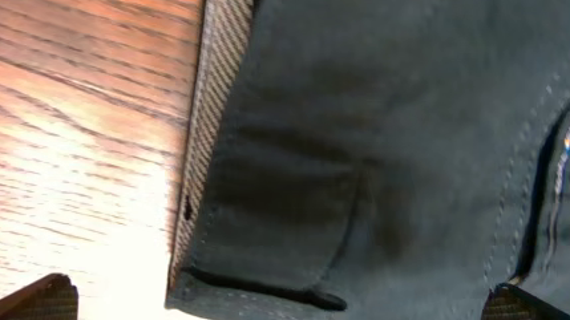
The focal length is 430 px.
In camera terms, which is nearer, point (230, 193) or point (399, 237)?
point (230, 193)

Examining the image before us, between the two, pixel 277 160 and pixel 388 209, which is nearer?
pixel 277 160

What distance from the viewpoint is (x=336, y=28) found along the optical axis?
4.92 inches

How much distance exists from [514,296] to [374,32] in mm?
80

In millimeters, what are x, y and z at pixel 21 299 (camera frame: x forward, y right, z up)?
(78, -48, -25)

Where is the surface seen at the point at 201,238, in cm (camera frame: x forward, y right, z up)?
(16.2, -3.1, -2.9)

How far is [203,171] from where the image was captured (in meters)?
0.15

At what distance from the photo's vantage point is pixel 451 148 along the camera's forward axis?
15.9cm

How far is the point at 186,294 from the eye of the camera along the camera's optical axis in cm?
17.8

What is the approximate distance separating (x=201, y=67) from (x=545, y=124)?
0.419ft

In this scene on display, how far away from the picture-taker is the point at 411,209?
0.17 m

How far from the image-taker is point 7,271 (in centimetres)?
15.6

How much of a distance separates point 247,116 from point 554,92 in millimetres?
109

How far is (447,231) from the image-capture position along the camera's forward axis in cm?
18.4

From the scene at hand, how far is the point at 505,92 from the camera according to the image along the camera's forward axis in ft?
0.49

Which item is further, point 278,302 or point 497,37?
point 278,302

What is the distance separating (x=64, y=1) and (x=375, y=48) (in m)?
0.09

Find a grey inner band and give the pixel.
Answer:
(215, 64)
